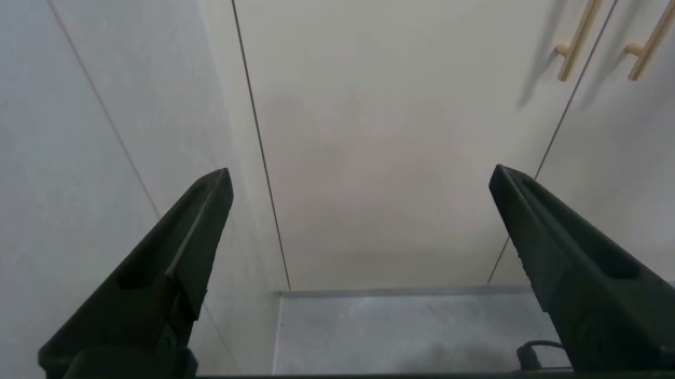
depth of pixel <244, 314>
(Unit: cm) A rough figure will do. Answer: 50 centimeters.
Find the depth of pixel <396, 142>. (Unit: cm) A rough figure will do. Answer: 49 centimeters.
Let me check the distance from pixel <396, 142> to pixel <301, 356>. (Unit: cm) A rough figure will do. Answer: 49 centimeters.
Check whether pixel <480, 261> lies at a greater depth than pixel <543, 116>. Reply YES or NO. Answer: YES.
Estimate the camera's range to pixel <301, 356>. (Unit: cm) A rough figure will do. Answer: 71 centimeters.
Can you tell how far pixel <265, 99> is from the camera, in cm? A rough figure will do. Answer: 45 centimeters.
